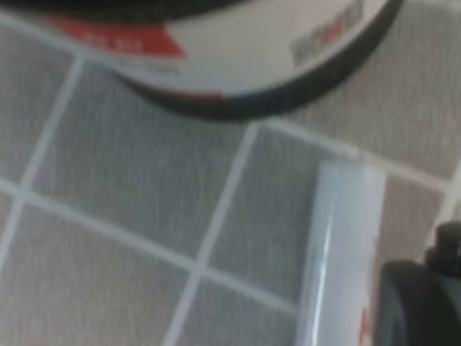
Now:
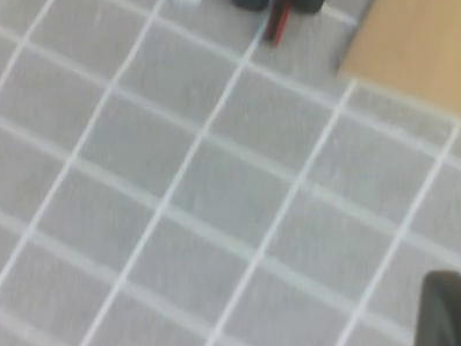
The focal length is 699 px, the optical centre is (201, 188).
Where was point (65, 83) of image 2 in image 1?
out of view
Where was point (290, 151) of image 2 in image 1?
out of view
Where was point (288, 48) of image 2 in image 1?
out of view
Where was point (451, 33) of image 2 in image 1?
out of view
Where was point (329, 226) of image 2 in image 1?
out of view
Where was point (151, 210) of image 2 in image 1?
out of view
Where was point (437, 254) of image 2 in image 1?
out of view
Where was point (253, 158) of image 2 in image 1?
out of view
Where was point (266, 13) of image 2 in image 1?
out of view
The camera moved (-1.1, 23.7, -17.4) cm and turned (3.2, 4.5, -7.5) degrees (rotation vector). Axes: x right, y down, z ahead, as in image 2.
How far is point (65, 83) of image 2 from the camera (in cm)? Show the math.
Match in image 1: out of view, so can't triangulate
Depth ~ 33.6 cm
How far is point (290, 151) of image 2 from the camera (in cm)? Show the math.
Match in image 1: out of view, so can't triangulate
Depth ~ 31.6 cm
